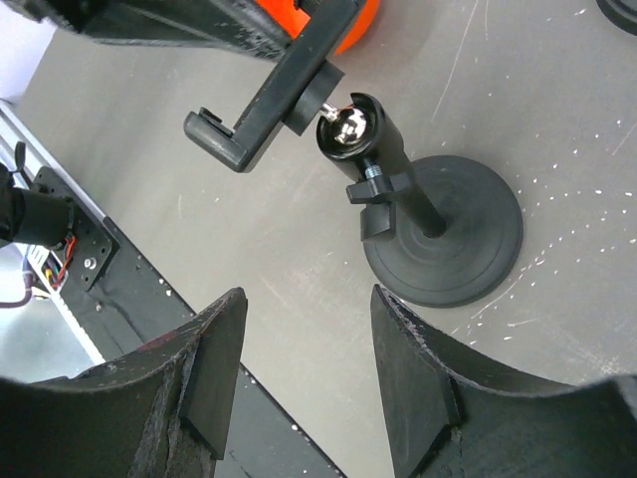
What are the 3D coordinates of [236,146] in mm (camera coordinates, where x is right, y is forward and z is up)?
(-26, 125, 31)

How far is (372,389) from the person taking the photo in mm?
297

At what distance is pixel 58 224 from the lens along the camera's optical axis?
0.453 meters

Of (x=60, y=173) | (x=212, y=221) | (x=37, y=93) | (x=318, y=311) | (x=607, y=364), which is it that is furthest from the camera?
(x=37, y=93)

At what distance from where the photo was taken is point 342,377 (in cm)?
30.9

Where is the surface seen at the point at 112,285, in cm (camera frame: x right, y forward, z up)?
(-23.1, 43.6, -4.8)

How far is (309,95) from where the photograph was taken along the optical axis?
0.125 meters

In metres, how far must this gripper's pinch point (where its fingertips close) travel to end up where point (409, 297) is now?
0.155

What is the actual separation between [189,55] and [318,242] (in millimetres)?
278

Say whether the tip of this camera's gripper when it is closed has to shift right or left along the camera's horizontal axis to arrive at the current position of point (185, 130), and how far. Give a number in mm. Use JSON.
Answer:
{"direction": "left", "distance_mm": 39}

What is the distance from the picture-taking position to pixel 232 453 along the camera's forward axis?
0.337 meters

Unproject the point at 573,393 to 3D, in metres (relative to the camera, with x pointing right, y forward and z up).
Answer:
(0.026, 0.039, -0.016)

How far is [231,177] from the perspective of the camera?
38.7cm

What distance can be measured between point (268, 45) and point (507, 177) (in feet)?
0.695

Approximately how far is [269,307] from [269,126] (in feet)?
0.800

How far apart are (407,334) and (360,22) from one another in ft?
0.918

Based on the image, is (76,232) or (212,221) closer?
(212,221)

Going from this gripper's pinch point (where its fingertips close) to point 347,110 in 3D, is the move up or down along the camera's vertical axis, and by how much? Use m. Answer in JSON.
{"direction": "up", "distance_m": 0.067}

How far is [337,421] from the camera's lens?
0.305 m

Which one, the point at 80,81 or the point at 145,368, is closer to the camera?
the point at 145,368

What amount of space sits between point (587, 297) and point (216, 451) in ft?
0.808

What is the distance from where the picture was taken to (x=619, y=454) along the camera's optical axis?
34 millimetres

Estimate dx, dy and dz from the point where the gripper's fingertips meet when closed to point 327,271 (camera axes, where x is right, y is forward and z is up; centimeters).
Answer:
(1.2, 17.8, -0.4)

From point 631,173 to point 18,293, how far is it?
2.201 feet

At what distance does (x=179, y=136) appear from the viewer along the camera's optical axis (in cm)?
42.8

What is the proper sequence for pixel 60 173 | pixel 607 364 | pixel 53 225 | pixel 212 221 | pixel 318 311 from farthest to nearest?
1. pixel 60 173
2. pixel 53 225
3. pixel 212 221
4. pixel 318 311
5. pixel 607 364

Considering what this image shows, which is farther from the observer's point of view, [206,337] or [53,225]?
[53,225]
